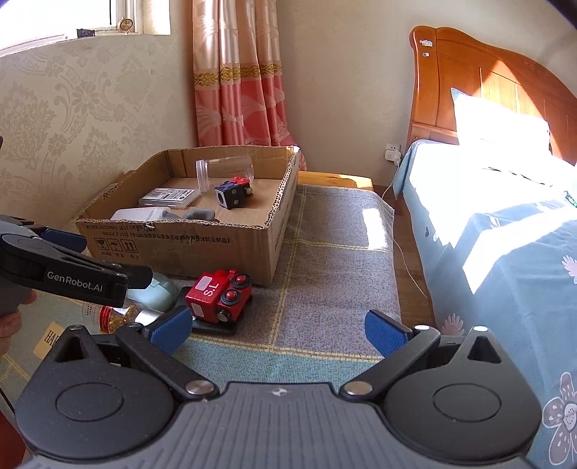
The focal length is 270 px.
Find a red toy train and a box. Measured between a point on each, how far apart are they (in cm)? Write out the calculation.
Red toy train: pixel (217, 298), depth ~ 22.8 cm
Box: pixel (245, 241), depth ~ 24.5 cm
Difference across the image ~ 5.5 cm
Depth difference = 24.5 - 22.8 = 1.7 cm
Distance = sqrt(difference across the image**2 + depth difference**2) = sqrt(5.5**2 + 1.7**2) = 5.8 cm
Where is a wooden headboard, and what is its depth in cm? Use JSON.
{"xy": [449, 59], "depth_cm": 86.2}
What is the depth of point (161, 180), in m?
0.453
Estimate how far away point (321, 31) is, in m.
1.015
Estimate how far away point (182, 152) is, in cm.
45.1
